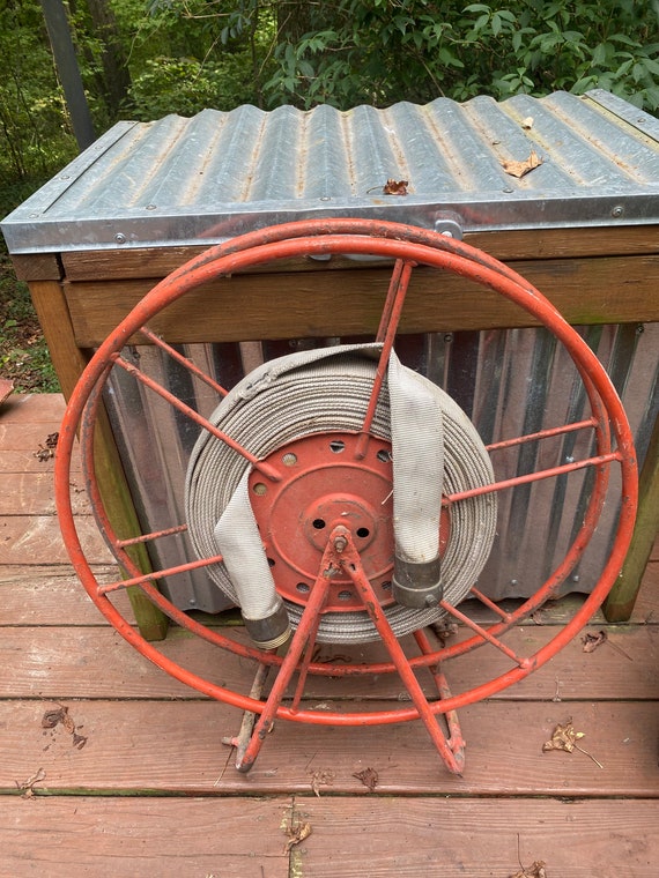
<question>With the gripper opened to 310 millimetres, will the canvas hose at (333, 409) fit between the fingers?
(1) Yes
(2) No</question>
<answer>2</answer>
<question>Does the reel center plate at (323, 508) measure wider than 400 millimetres across?
(1) Yes
(2) No</question>
<answer>2</answer>
<question>How about the fire hose reel at (347, 497), does it exceed 330 millimetres across?
(1) Yes
(2) No</question>
<answer>1</answer>
<question>Would you mind estimating how wide the reel rim at (393, 247) is?
(1) 669 millimetres
(2) 2091 millimetres
(3) 1183 millimetres
(4) 3697 millimetres</question>
<answer>1</answer>
